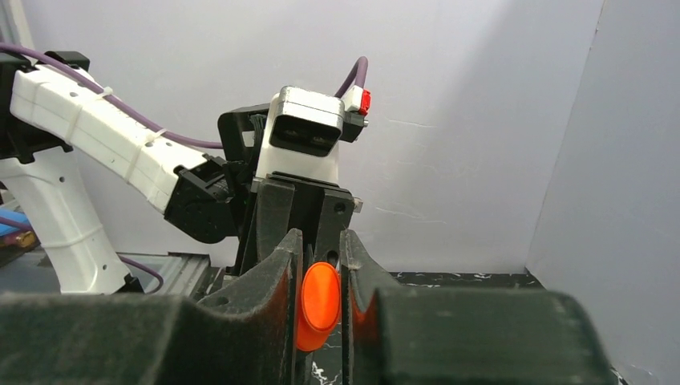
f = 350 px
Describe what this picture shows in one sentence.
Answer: A black and white robot arm with a purple cable stands in front of pale walls, with a rounded orange object between dark gripper fingers in the foreground.
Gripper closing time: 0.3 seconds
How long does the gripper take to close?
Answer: 0.3 seconds
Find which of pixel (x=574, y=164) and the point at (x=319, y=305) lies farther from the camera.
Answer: I think pixel (x=574, y=164).
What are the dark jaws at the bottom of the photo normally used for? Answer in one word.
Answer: Gripping
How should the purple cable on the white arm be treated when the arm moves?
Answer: Keep it from snagging or pulling tight.
